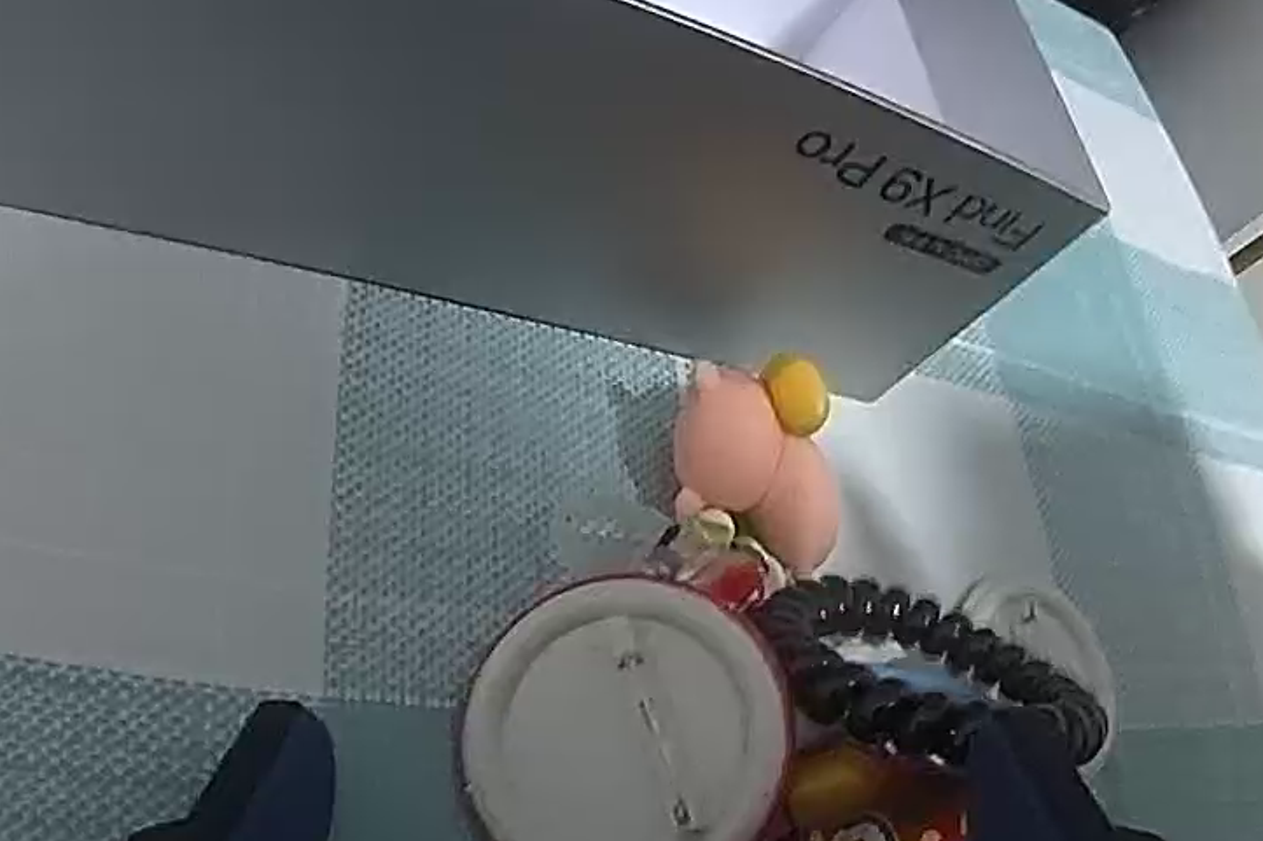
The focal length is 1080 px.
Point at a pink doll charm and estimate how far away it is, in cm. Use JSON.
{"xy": [753, 474], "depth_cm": 15.5}
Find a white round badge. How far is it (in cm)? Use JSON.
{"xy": [630, 754], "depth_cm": 12.7}
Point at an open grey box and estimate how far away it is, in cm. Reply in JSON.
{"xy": [368, 37], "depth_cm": 11.6}
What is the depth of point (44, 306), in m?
0.129
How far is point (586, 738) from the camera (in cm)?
12.8
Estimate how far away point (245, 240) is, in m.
0.146
